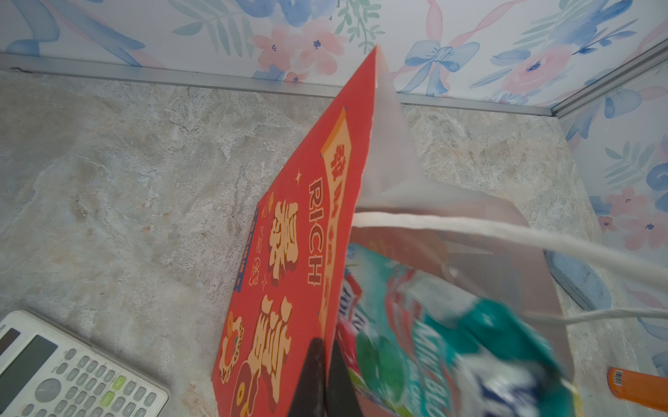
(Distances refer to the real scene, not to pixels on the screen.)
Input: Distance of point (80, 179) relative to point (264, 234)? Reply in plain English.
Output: It's about 10.7 inches.
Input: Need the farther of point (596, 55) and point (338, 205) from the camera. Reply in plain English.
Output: Point (596, 55) is farther.
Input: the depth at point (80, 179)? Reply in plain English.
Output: It's about 10.8 inches away.
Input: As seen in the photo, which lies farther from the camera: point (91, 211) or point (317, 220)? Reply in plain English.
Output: Point (91, 211) is further.
